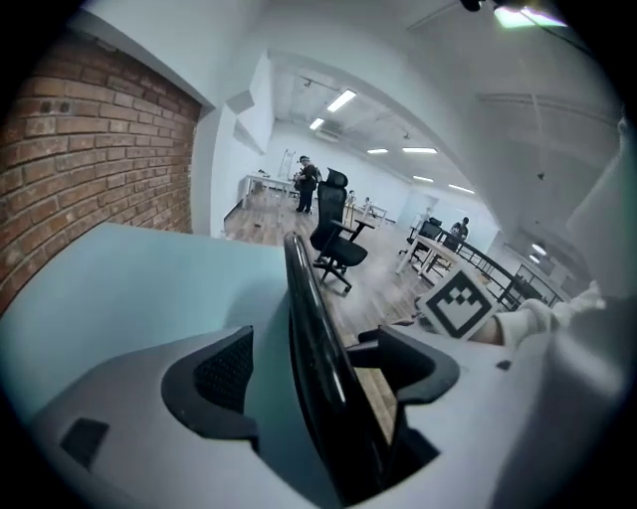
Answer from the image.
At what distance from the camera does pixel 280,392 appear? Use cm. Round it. ~18 centimeters
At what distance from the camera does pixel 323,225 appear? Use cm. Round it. ~144 centimeters
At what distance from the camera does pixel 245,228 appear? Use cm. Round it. ~232 centimeters
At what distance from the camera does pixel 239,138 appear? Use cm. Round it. ~196 centimeters
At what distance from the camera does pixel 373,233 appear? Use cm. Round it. ~461 centimeters
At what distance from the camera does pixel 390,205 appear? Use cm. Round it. ~591 centimeters
